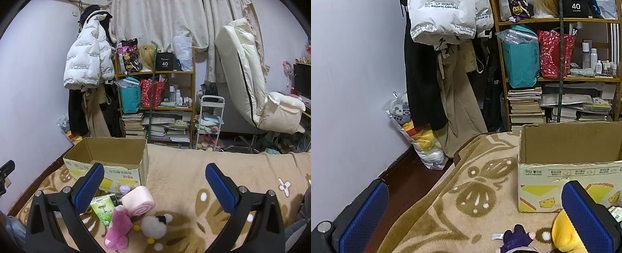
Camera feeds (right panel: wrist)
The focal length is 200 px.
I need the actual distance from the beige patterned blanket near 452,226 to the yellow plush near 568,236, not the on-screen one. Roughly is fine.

221 mm

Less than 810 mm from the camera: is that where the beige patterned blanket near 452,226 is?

Yes

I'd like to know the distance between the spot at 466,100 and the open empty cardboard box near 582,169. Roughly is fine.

903 mm

